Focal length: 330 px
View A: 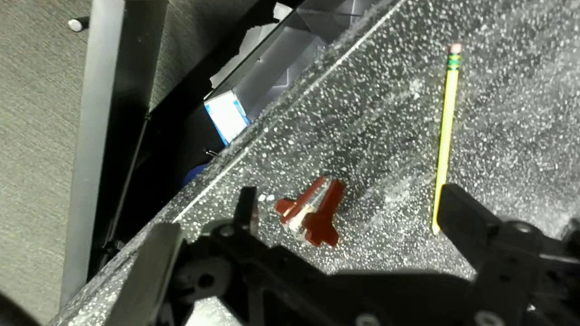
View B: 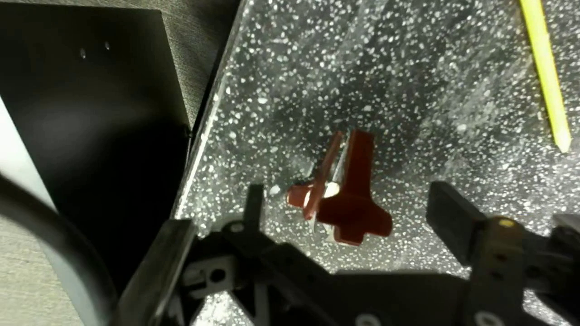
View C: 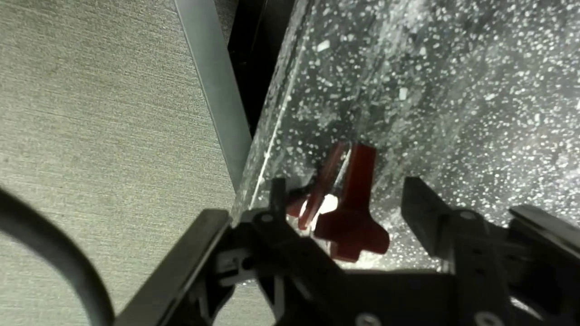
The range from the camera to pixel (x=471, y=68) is 16 cm.
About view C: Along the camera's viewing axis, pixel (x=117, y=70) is 91 cm out.
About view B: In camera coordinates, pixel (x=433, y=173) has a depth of 22 cm.
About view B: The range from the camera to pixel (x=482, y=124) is 22 cm.
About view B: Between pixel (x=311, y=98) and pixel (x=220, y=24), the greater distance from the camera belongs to pixel (x=220, y=24).
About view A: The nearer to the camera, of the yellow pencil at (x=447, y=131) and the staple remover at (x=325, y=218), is the staple remover.
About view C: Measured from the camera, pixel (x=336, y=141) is 17 cm away.
